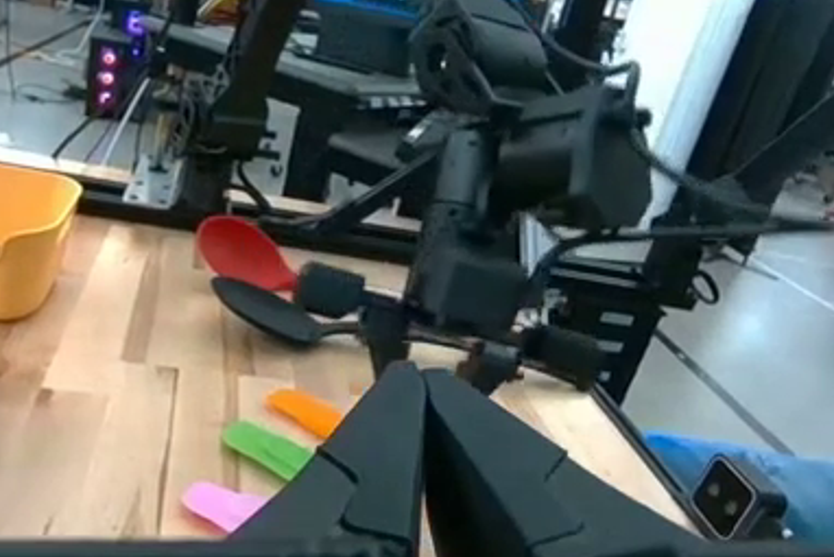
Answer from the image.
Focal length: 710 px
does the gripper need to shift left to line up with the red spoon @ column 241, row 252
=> Yep.
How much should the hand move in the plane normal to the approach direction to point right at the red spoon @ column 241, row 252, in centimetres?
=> 10 cm left, 12 cm down.
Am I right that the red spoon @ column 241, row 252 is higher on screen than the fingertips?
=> Yep.
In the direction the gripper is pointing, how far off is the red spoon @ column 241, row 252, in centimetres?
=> Around 42 cm.
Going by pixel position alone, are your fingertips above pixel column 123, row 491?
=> Yep.
